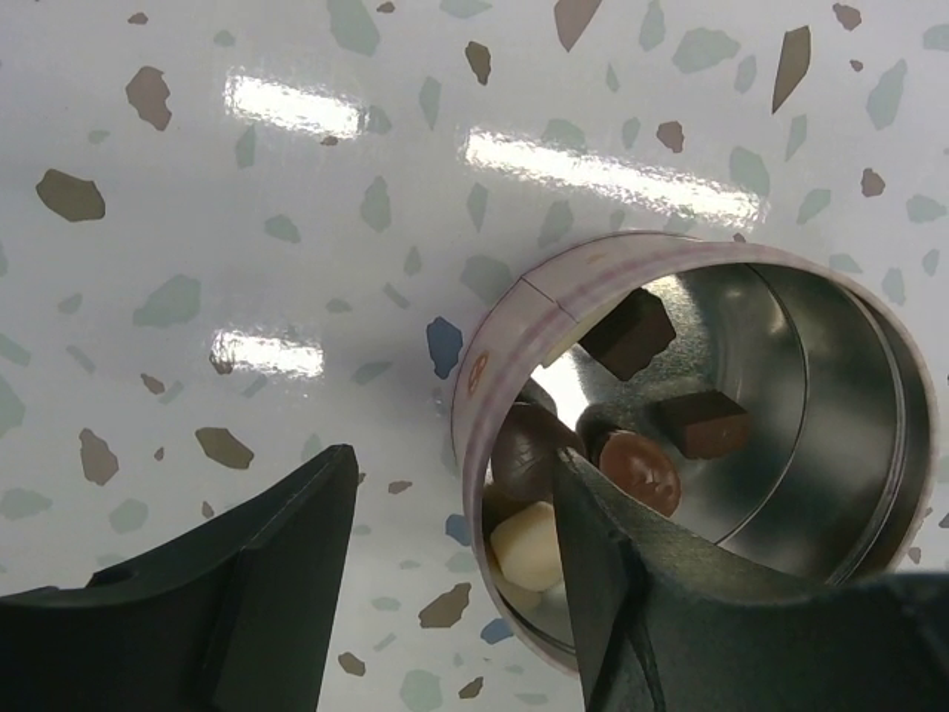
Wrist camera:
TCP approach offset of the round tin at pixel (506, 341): 3.2 cm
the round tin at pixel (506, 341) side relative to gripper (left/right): right
